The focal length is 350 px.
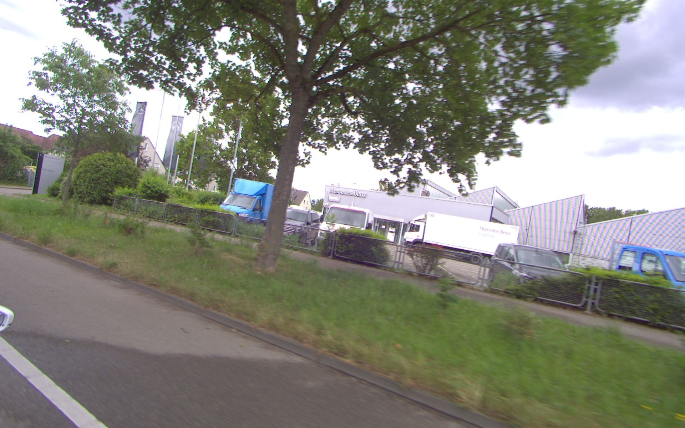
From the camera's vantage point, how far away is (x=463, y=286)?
10.1 metres

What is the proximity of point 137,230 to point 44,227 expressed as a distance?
2.52 metres

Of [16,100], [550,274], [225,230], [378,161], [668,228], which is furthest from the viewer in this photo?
[668,228]

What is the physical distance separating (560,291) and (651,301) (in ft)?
5.71

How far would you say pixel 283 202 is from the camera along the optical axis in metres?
7.33

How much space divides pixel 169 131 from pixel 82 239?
24669mm

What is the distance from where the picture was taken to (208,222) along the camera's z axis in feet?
51.4

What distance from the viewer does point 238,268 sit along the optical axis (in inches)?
279

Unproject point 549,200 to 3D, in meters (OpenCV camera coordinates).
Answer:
(23.13, -2.47, 39.55)

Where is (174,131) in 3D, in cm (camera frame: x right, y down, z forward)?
(-1173, -614, 2442)

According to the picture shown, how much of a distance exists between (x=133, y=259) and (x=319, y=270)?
3.87 m

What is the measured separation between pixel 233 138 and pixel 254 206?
11269mm

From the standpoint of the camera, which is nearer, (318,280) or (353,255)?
(318,280)

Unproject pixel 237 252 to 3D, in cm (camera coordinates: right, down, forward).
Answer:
(-270, 71, 890)

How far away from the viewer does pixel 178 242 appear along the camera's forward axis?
931 cm

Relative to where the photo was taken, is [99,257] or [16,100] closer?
[99,257]

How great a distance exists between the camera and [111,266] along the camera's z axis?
6.40 m

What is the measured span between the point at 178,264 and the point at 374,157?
563 cm

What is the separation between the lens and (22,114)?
11.0 m

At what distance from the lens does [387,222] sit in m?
39.1

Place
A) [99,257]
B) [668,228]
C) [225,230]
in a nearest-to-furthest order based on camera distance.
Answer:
1. [99,257]
2. [225,230]
3. [668,228]

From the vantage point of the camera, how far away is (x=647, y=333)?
7096mm

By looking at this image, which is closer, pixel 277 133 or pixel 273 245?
pixel 273 245
